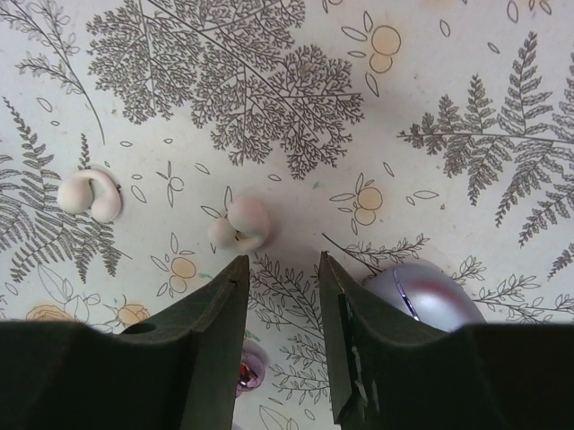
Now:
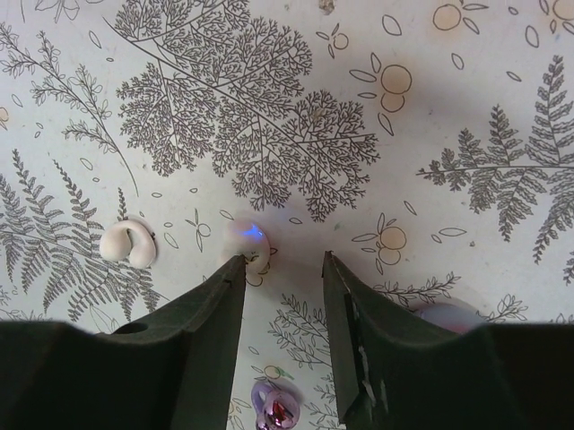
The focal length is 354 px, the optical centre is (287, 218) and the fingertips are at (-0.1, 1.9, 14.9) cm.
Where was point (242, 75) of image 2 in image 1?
[231, 21]
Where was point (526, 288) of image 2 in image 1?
[486, 249]
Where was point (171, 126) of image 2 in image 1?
[148, 70]
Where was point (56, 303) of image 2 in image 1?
out of view
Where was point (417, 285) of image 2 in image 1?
[389, 246]
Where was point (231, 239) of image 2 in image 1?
[205, 194]
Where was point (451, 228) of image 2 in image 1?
[425, 191]
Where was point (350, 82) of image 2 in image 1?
[341, 39]
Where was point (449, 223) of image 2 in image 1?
[424, 186]
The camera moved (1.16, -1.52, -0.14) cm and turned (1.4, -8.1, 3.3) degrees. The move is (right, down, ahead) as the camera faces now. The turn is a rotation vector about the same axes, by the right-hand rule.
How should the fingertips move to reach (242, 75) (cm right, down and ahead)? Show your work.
In image 1: (231, 21)
Lens distortion: small
Without the rotation = (231, 21) rotated by (-1.4, 8.1, -3.3) degrees = (271, 37)
Disparity in y = 37 − 75 = -38 px
Pixels from centre = 37 − 218 = -181 px
Depth = (focal length × move down − pixels from centre × move ahead) / disparity = (354 × (-1.52) − (-181) × (-0.14)) / (-38) = (-538.08 − 25.34) / (-38) = -563.42 / (-38) = 14.8 cm
Right of the camera = (x − centre x) × depth / focal length = (242 − 287) × 14.8 / 354 = -1.9 cm
Down from the camera = (y − centre y) × depth / focal length = (75 − 218) × 14.8 / 354 = -6.0 cm
From the fingertips = (right, down, depth) − fingertips = (-1.9, -6.0, 14.8) − (-0.1, 1.9, 14.9) = (-1.8, -7.9, -0.1) cm
Would the fingertips close on that exact spot? no
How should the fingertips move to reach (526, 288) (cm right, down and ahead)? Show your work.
In image 1: (486, 249)
Lens distortion: small
Without the rotation = (486, 249) rotated by (-1.4, 8.1, -3.3) degrees = (561, 247)
Disparity in y = 247 − 288 = -41 px
Pixels from centre = 247 − 218 = 29 px
Depth = (focal length × move down − pixels from centre × move ahead) / disparity = (354 × (-1.52) − 29 × (-0.14)) / (-41) = (-538.08 − (-4.06)) / (-41) = -534.02 / (-41) = 13.0 cm
Right of the camera = (x − centre x) × depth / focal length = (526 − 287) × 13.0 / 354 = 8.8 cm
Down from the camera = (y − centre y) × depth / focal length = (288 − 218) × 13.0 / 354 = 2.6 cm
From the fingertips = (right, down, depth) − fingertips = (8.8, 2.6, 13.0) − (-0.1, 1.9, 14.9) = (8.9, 0.7, -1.9) cm
Would the fingertips close on that exact spot? no
